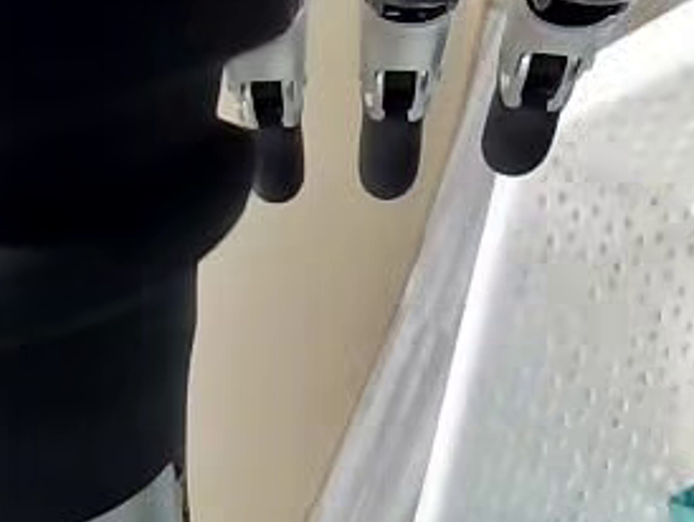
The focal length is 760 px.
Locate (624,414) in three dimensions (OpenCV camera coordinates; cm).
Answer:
(12.0, 6.7, 34.0)

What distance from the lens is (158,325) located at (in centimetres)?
6.1

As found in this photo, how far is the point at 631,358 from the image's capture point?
13.50 inches

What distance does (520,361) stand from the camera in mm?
333

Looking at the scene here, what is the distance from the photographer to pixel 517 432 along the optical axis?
330 mm

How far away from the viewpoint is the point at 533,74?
0.14 meters

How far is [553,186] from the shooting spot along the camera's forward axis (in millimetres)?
340

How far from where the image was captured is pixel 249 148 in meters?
0.07

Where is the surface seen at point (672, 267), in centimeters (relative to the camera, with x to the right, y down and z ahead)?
(14.1, 0.4, 34.7)

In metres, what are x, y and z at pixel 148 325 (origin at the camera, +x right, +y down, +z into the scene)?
(-0.016, 0.005, 0.060)

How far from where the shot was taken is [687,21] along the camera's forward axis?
0.800ft

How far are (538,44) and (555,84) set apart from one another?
1.4 cm

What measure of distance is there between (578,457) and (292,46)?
25.6cm

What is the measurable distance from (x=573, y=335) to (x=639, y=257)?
0.04 metres

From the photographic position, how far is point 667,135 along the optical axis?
0.30 m
